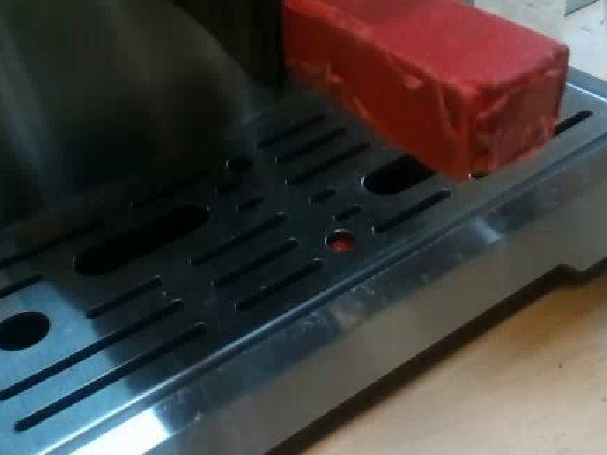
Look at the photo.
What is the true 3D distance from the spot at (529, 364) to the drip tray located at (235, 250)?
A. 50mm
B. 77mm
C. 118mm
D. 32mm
C
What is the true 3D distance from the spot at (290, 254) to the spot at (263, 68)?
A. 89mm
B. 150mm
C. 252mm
B
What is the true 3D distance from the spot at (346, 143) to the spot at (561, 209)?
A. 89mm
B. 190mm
A
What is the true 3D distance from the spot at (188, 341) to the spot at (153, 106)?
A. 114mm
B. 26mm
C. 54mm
A
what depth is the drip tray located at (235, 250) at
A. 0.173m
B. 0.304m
B
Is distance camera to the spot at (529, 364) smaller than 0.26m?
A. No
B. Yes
A
